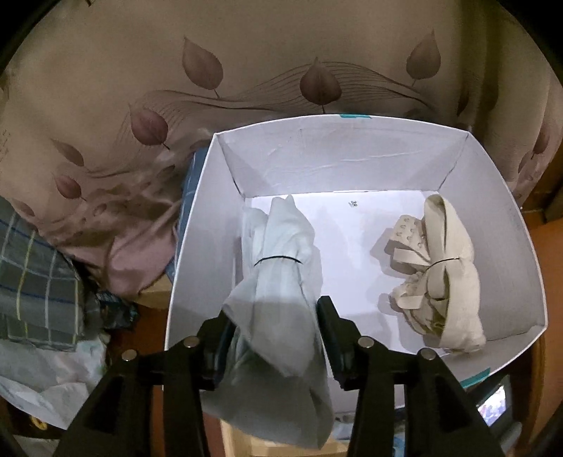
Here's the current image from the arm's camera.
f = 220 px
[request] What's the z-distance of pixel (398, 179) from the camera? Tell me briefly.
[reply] About 0.241 m from the camera.
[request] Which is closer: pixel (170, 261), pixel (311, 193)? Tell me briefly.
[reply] Closer: pixel (311, 193)
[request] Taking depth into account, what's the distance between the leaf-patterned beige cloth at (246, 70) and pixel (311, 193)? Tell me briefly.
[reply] Best guess: 0.190 m.
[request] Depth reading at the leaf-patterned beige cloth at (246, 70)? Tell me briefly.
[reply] About 0.212 m.
